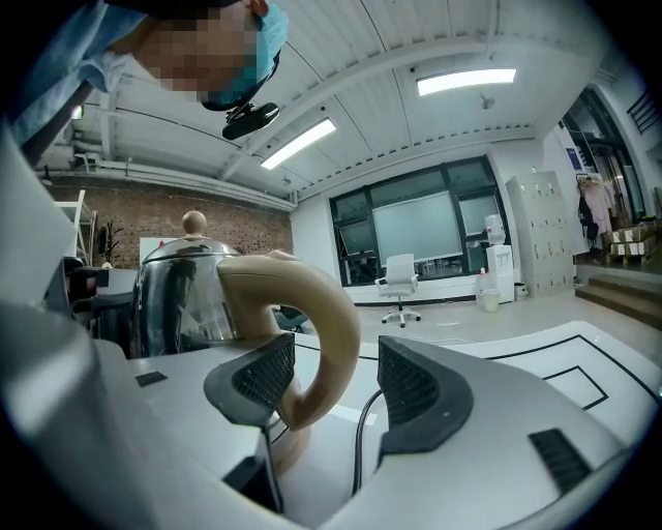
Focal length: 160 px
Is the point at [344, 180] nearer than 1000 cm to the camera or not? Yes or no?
Yes.
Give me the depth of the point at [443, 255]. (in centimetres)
483.5 cm.
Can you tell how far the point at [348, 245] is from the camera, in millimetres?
6830 mm.
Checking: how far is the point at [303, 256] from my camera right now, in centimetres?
731.1 cm.
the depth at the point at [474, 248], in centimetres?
424.6 cm.
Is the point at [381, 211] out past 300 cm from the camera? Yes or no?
Yes.
